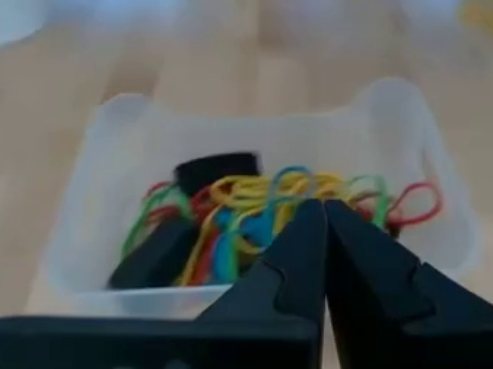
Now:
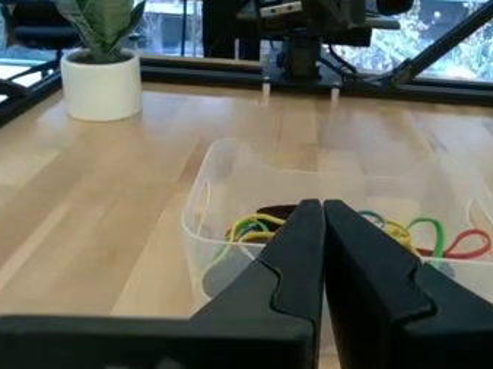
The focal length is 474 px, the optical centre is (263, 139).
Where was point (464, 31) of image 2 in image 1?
out of view
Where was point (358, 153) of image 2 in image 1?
[305, 47]
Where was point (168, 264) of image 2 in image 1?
[80, 250]
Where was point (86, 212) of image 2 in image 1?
out of view
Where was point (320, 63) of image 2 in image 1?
out of view
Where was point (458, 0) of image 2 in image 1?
out of view
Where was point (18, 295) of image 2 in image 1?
out of view
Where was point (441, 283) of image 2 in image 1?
on the gripper
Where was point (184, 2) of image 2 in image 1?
out of view
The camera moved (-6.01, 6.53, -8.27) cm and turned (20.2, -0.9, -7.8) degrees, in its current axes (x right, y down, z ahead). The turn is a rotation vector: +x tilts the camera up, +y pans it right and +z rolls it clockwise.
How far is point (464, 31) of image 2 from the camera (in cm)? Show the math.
Same point in image 1: out of view, so can't triangulate
Depth ≈ 69.1 cm
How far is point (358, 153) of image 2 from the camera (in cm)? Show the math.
Same point in image 1: (305, 47)
Lens distortion: small
Corrected for the turn = (305, 47) rotated by (-20.2, 0.9, 7.8) degrees = (313, 222)
Disparity in y = 222 − 153 = 69 px
Pixels from centre = 222 − 139 = 83 px
Depth = (focal length × move down − pixels from centre × move ahead) / disparity = (474 × 6.53 − 83 × (-8.27)) / 69 = (3095.22 − (-686.41)) / 69 = 3781.63 / 69 = 54.8 cm
